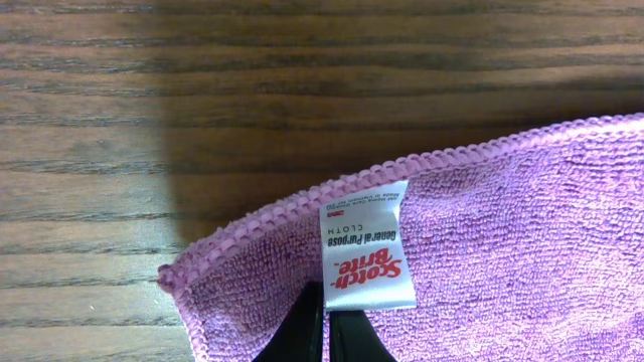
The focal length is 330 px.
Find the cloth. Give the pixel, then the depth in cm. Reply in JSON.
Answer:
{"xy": [503, 251], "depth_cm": 9.4}

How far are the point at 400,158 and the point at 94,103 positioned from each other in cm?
7.2

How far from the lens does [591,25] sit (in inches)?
3.10

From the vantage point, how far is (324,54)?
2.93 inches

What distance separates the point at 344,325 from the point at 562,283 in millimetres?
78

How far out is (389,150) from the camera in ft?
0.276

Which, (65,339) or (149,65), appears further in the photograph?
(65,339)

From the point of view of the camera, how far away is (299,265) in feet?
0.282

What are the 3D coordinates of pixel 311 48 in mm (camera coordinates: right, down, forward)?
(-3, -30, 74)

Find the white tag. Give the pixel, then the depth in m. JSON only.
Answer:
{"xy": [365, 256], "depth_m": 0.081}

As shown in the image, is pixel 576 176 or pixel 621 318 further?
pixel 621 318

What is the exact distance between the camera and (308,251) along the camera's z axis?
0.085 m

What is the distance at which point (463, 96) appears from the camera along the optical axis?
81 millimetres

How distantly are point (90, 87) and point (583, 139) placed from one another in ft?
0.394

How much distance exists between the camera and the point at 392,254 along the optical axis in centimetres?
8.2

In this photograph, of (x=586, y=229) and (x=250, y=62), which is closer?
(x=250, y=62)

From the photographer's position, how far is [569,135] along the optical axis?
0.083 meters

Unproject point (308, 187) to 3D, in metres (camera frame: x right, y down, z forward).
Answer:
(-0.004, 0.001, 0.085)

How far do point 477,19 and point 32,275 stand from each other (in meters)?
0.129
